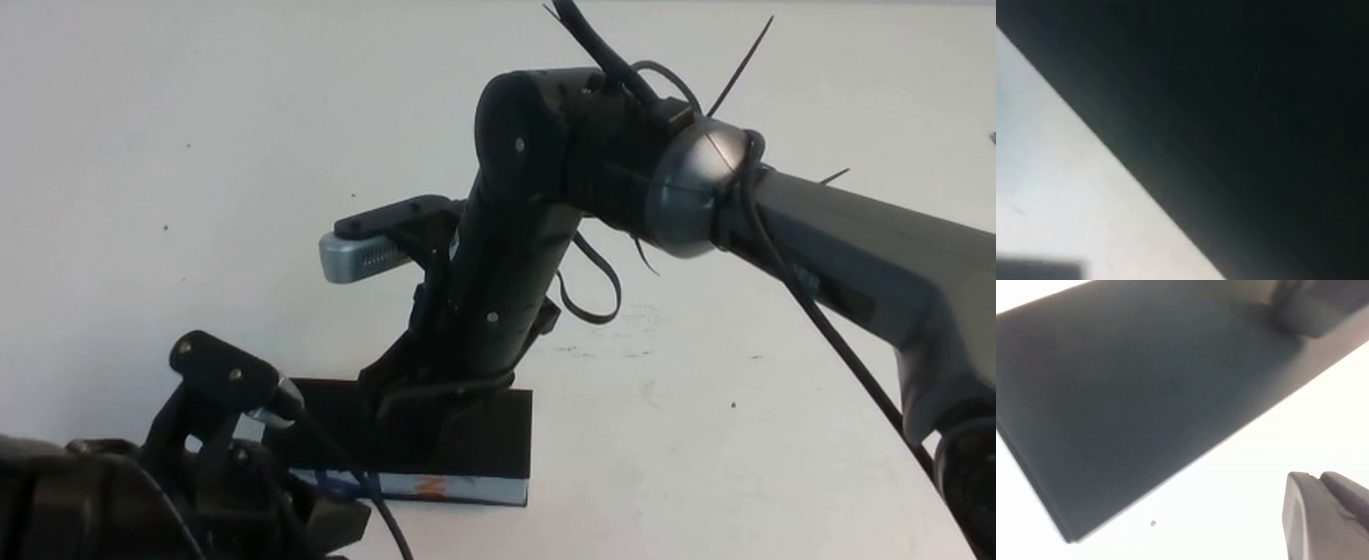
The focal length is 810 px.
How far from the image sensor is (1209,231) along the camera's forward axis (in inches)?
6.70

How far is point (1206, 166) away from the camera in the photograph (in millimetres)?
167

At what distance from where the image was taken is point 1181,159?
168 millimetres

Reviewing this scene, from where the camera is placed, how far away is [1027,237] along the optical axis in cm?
18.3

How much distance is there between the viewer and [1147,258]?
0.176 m

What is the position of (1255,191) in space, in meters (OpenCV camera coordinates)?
(0.015, 0.011, 0.165)

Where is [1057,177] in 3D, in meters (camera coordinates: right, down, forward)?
(-0.028, 0.008, 0.178)

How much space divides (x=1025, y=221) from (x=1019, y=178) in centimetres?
1.0

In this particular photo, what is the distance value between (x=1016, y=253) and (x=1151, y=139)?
0.045 metres

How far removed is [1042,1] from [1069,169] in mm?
36

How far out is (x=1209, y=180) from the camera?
167mm

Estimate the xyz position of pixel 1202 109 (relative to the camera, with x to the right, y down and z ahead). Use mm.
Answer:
(4, -6, 164)

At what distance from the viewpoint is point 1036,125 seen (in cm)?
17.7

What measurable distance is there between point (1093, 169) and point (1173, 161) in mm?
18

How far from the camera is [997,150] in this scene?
0.181 metres

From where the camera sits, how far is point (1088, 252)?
0.180 m
